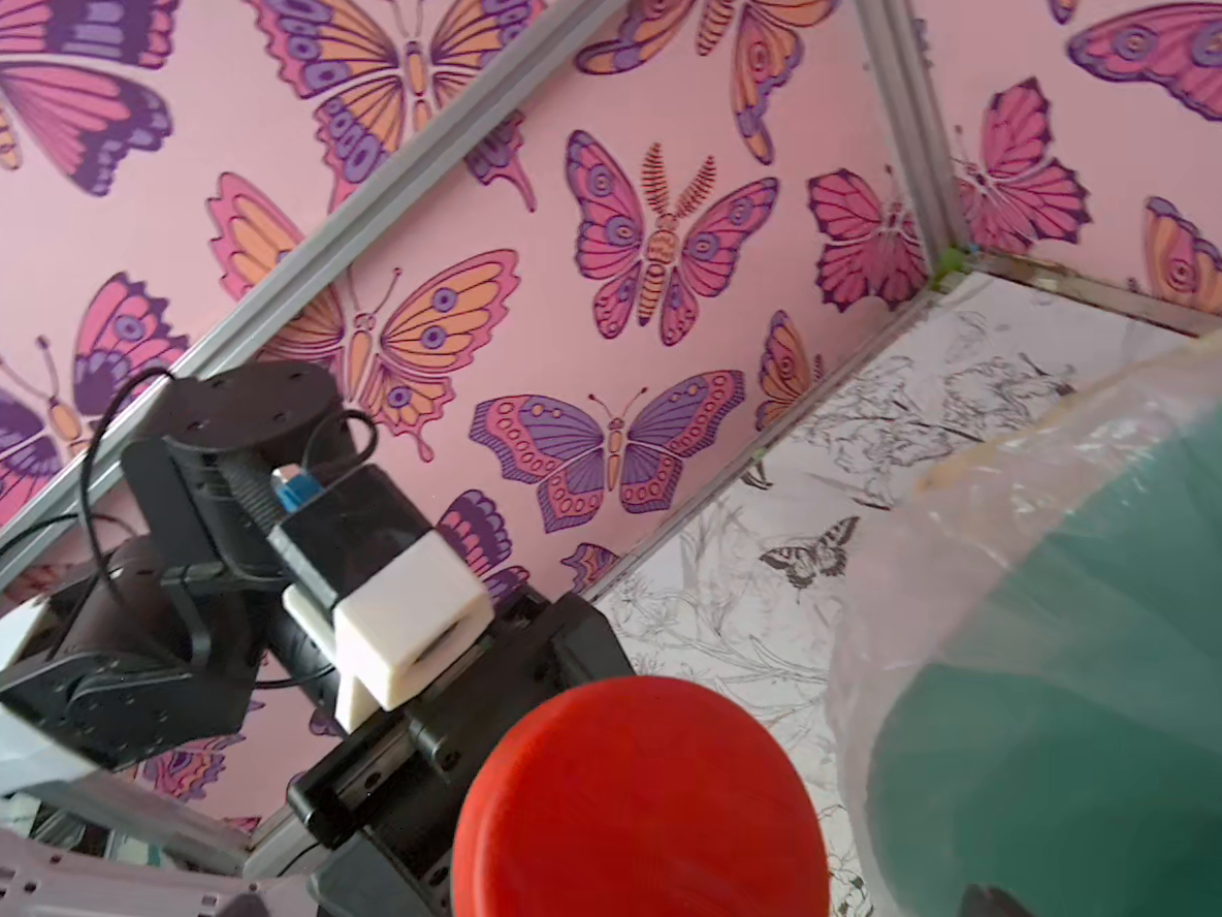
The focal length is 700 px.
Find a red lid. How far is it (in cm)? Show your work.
Location: (641, 867)
Opposite edges: (453, 890), (828, 890)
Span in the image = 828 − 453 = 375 px
Actual span ≈ 6.3 cm
Distance = focal length × actual span / span in the image = 700 × 6.3 / 375 = 11.8 cm
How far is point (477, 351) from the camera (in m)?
0.645
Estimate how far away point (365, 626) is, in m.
0.156
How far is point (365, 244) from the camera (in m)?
0.549
